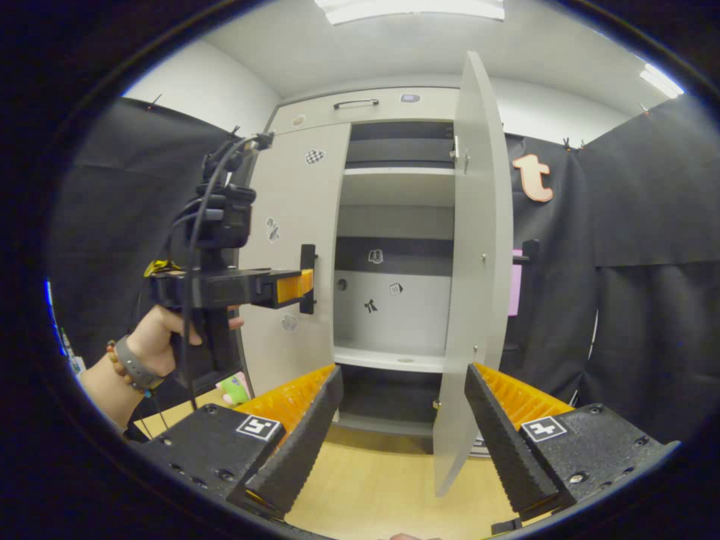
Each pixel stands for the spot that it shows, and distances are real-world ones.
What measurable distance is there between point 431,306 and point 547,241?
0.630m

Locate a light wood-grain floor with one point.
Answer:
(370, 487)

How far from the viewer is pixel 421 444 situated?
0.513 meters

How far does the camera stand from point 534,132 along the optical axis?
79.6 cm

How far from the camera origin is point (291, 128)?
0.514 m

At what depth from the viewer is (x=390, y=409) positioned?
590 millimetres

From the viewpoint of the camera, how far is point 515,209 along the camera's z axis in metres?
0.825

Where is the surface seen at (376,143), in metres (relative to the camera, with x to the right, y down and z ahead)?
(0.030, -0.385, 0.565)

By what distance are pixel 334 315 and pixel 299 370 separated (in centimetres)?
30.2

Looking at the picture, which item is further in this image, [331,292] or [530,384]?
[530,384]

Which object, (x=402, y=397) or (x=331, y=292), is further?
(x=402, y=397)

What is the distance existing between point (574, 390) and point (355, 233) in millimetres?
1324

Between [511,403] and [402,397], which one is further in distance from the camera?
[402,397]

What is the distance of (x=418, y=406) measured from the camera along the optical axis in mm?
594

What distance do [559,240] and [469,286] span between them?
2.883 feet

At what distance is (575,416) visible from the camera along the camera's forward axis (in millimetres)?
46

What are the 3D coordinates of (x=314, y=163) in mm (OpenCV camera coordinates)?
(-111, -269, 486)

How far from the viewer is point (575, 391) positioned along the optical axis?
2.200 ft
